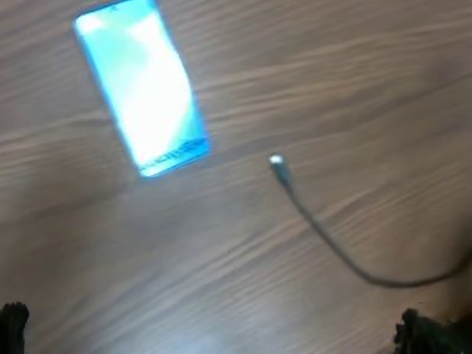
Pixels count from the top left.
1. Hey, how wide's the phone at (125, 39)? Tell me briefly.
Around 7.8 cm across.
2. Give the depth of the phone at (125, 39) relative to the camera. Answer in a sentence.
The camera is 35.1 cm from the phone at (125, 39).
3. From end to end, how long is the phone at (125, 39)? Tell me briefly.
Around 15.6 cm, longest side.
